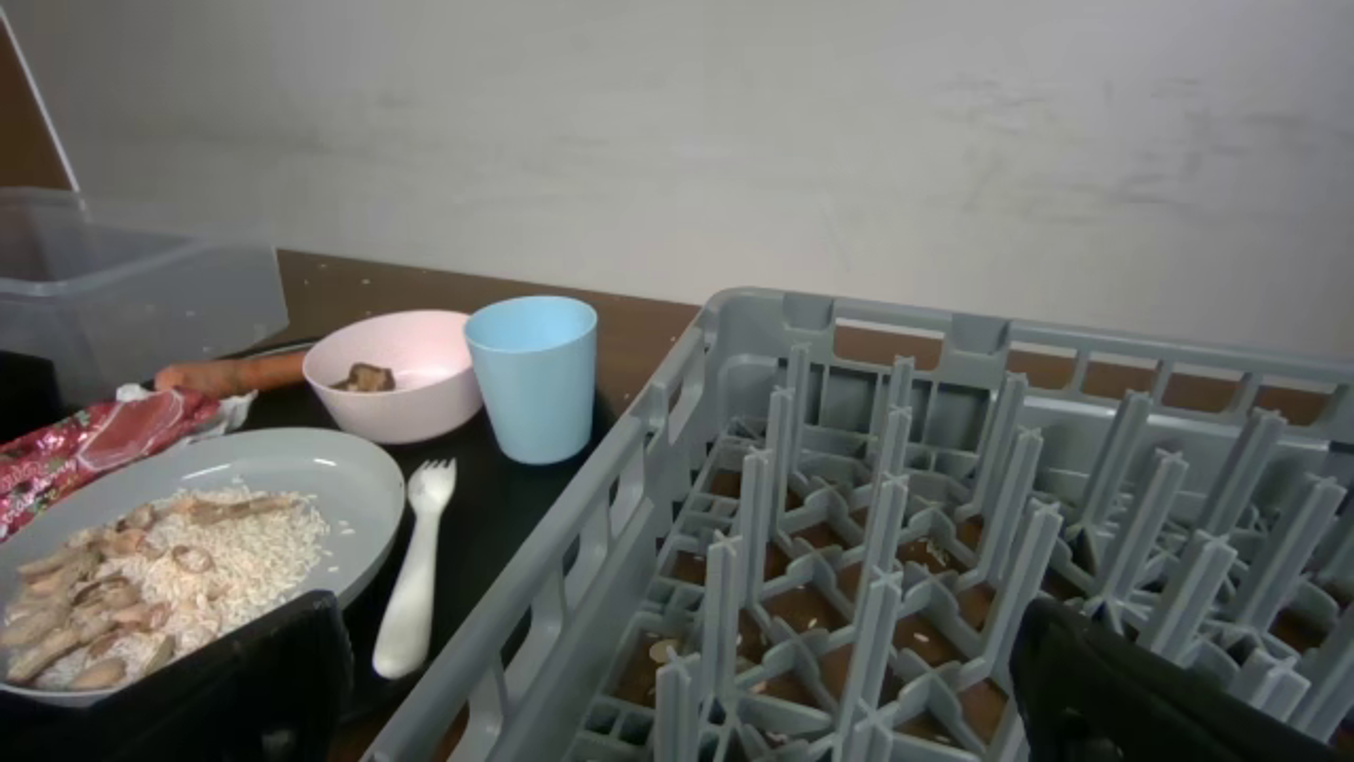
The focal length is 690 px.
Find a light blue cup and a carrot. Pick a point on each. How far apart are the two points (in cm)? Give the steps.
Light blue cup: pixel (534, 331), depth ~ 43.6 cm
Carrot: pixel (223, 377), depth ~ 47.3 cm
Offset across the image ~ 22.6 cm
Depth offset = 47.3 - 43.6 = 3.7 cm
Straight-line distance = sqrt(offset across the image**2 + depth offset**2) = sqrt(22.6**2 + 3.7**2) = 22.9 cm
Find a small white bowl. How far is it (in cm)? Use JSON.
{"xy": [411, 341], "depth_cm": 49.6}
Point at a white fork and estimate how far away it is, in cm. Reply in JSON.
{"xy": [407, 625], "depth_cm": 30.3}
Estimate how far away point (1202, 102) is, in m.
0.468
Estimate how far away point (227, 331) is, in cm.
55.1
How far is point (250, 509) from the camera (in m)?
0.362
